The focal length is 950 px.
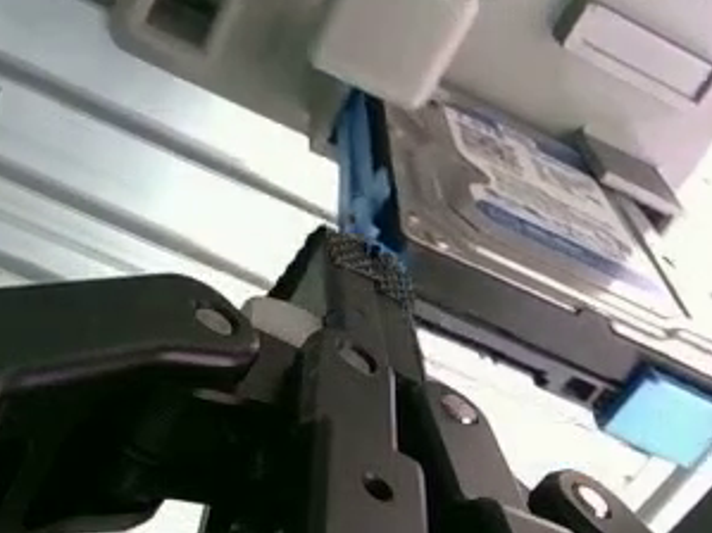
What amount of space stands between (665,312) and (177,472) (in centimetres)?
17.3

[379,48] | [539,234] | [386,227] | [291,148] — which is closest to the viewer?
[379,48]

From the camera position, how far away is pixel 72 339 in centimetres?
9.4

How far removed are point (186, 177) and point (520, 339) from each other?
0.188 meters

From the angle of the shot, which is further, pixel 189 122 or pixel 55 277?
pixel 55 277

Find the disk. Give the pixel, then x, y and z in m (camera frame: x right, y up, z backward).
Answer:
[539,205], at (0.051, 0.017, -0.275)

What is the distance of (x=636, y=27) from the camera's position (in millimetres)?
333

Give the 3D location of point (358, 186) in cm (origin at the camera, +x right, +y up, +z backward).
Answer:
(0.0, 2.1, -25.3)

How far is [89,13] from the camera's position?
341 mm

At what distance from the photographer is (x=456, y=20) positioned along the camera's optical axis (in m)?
0.200

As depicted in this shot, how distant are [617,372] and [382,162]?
0.262 ft

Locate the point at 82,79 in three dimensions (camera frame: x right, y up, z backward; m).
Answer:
(-0.102, 0.070, -0.352)

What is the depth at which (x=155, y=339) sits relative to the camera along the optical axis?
0.102 meters

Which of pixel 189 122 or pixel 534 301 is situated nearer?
pixel 534 301

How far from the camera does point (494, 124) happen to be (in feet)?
1.083

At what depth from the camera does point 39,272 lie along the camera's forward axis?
389mm

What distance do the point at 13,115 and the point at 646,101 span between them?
0.235 m

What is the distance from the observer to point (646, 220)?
322 millimetres
